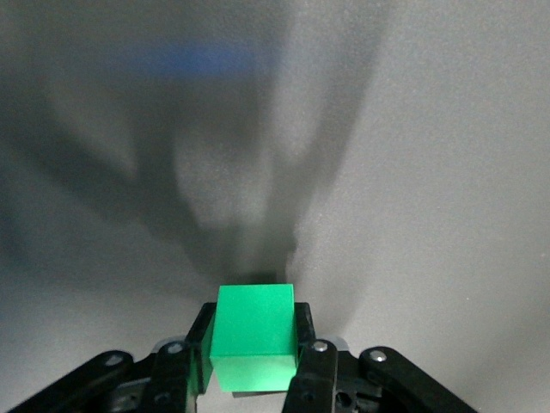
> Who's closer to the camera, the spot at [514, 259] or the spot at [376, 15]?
The spot at [376, 15] is nearer the lens.
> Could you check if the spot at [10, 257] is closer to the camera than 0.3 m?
Yes.
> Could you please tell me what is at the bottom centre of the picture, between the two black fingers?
A green cube
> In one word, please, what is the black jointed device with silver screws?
Gripper
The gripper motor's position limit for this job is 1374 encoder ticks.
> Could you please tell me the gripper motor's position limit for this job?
1374 encoder ticks
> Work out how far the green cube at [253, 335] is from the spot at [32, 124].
Straight line: 0.115 m.
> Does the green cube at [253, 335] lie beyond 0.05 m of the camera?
Yes.
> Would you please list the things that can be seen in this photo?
A green block, a black robotic gripper and a plain grey surface with shadows on it.
